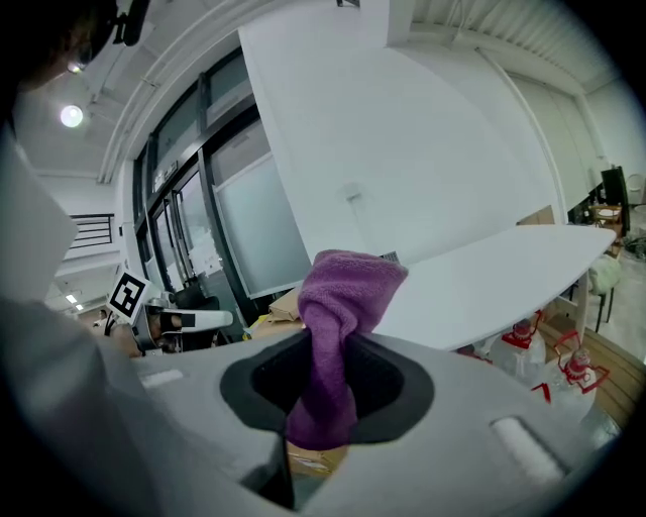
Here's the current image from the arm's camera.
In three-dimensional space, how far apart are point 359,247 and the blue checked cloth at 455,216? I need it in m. There isn't a blue checked cloth in this view.
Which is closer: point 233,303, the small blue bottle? This photo doesn't show any small blue bottle.
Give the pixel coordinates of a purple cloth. 337,333
